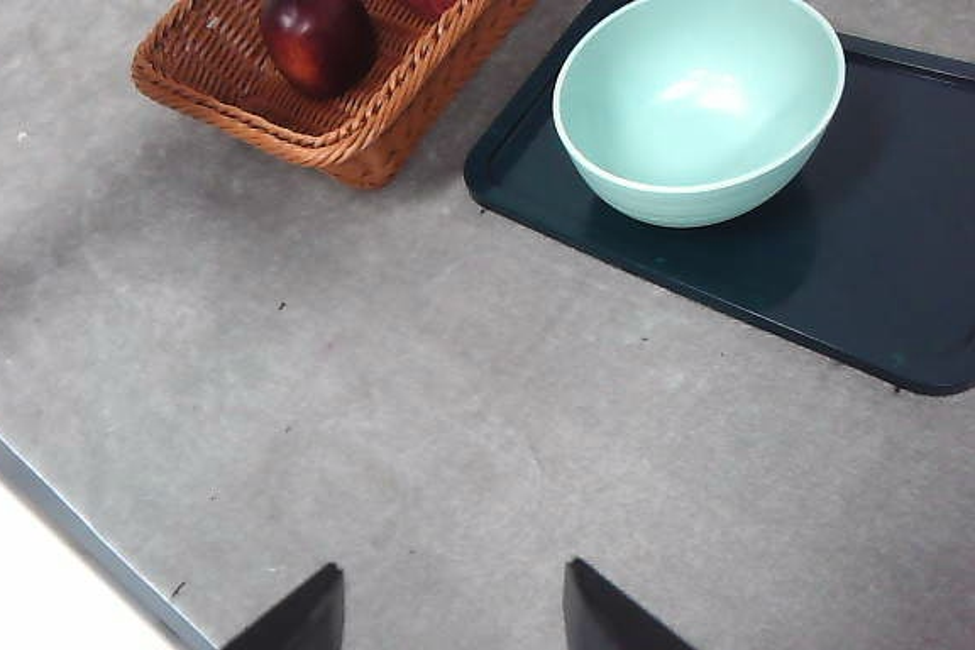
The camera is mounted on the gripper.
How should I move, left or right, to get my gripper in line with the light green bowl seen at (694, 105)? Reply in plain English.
For alignment with the light green bowl, the direction of travel is right.

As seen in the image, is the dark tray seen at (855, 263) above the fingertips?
Yes.

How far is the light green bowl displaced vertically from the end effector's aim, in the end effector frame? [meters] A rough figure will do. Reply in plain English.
For the arm to point straight at the light green bowl, its up/down shift in the gripper's own frame is 0.07 m up.

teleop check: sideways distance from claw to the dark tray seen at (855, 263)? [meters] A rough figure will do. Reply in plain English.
The left-right offset of the dark tray with respect to the end effector is 0.18 m to the right.

